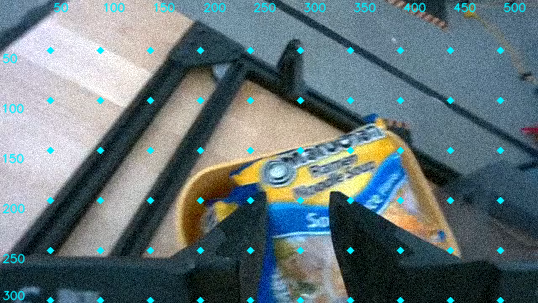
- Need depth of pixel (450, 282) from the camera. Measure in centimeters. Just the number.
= 4.3
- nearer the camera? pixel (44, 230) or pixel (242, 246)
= pixel (242, 246)
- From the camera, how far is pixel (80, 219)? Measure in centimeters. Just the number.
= 21.2
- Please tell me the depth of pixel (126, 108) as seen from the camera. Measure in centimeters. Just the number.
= 23.9
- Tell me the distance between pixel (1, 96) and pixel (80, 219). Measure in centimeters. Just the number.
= 12.7
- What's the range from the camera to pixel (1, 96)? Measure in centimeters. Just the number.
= 22.7
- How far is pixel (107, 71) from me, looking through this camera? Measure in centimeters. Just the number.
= 26.4
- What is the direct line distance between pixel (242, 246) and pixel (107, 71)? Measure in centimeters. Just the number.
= 27.2
